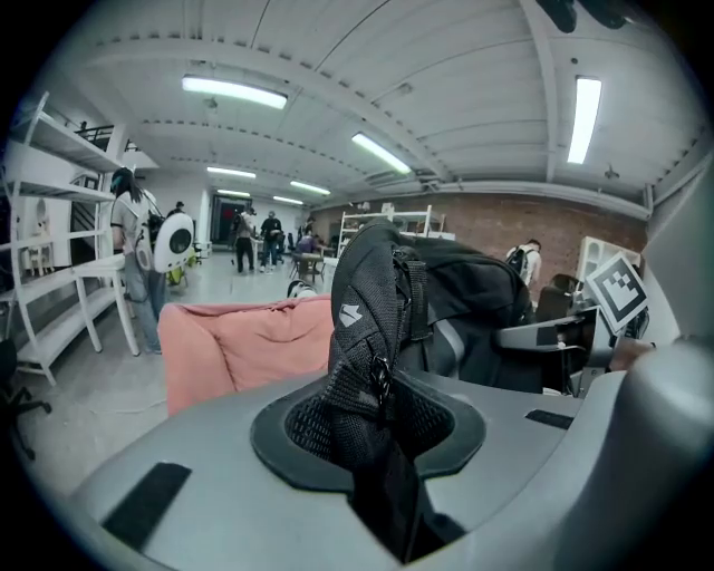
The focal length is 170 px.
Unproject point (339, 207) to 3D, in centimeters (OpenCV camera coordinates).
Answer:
(-72.5, -260.6, 539.4)

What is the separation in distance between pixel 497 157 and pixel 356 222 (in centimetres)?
376.8

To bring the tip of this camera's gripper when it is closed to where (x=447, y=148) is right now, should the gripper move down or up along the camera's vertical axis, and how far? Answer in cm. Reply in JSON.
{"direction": "up", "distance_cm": 230.6}

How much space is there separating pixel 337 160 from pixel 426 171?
6.571 feet

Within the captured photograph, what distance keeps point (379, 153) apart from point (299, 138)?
165.8 cm

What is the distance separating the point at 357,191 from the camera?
497.4cm

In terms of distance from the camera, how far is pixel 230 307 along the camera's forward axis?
36.4 centimetres

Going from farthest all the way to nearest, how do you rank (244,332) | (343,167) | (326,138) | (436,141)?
(343,167), (326,138), (436,141), (244,332)

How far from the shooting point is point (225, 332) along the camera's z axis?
321 mm

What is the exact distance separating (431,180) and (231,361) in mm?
4056

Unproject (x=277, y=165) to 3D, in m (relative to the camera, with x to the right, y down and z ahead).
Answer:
(-2.245, -3.200, 3.696)

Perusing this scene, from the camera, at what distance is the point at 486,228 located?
2.67m

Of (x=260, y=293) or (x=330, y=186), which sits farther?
(x=330, y=186)

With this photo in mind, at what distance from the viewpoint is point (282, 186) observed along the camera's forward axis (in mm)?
4928

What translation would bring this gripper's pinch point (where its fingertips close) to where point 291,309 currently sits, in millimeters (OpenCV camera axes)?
(-218, 21, 378)

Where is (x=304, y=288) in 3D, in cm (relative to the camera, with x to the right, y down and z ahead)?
(-72.6, 4.4, 208.2)

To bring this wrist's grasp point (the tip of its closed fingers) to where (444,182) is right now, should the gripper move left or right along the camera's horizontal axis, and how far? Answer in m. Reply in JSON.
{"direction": "right", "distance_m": 1.713}

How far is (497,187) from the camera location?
2207 mm

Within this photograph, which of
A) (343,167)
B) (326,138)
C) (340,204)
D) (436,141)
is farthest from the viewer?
(340,204)

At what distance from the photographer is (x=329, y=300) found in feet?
1.86

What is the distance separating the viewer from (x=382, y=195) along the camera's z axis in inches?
178.35

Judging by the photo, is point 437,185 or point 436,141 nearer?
point 436,141

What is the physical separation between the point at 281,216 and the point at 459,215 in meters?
5.34

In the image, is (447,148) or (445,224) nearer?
(447,148)

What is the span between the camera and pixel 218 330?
313mm

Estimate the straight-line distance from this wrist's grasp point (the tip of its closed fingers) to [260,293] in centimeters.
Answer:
312.7

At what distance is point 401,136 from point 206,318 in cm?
299.5
